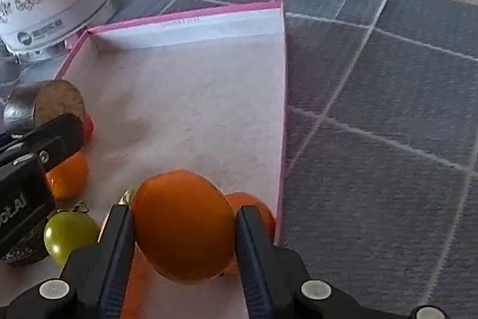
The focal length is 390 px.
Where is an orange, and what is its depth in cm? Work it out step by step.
Pixel: (185, 224)
Opposite edges: (175, 170), (194, 282)
Apparent size = √((194 - 175)² + (282 - 170)²) = 114 px
Physical size ≈ 3.7 cm
Distance = focal length × physical size / apparent size = 390 × 3.7 / 114 = 12.7 cm
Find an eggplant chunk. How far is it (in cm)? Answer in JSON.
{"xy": [47, 104], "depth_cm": 18.1}
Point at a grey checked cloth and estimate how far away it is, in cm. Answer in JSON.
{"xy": [477, 177], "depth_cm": 17.9}
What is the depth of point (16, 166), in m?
0.11
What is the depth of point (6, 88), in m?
0.40
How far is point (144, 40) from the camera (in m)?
0.36
